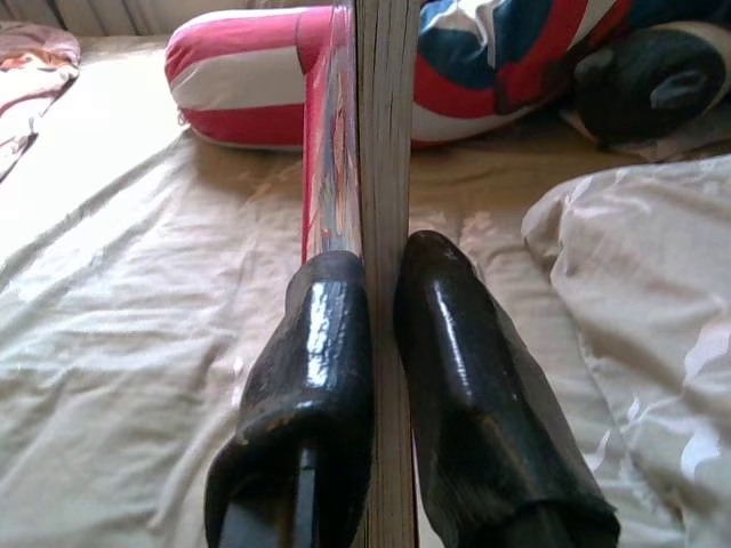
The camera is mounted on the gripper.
Give the 3D distance separating the book @ (371, 127) and the spot at pixel (440, 105). Round it. Tell me briefly.

Straight line: 56 cm.

Work out how far the spot at pixel (193, 474) is from the spot at pixel (151, 456). Round it. Tell me briefly.

Looks like 4 cm.

Estimate the true distance between the spot at pixel (359, 303) and the spot at pixel (61, 312). Round it. Answer in a sentence.

I'd say 52 cm.

The book @ (371, 127) is how far from the camera? Round it. Tell me briefly.

Somewhere near 8 cm.

What's the distance from my viewpoint to the spot at pixel (152, 371)? Round it. Tell me briefly.

Around 42 cm.

Tell me whether the spot at pixel (193, 474) is closer to the camera than the spot at pixel (440, 105). Reply YES or NO.

YES

Give me the range from the camera to the spot at pixel (86, 159). Round it. Answer in a sentence.

The depth is 73 cm.

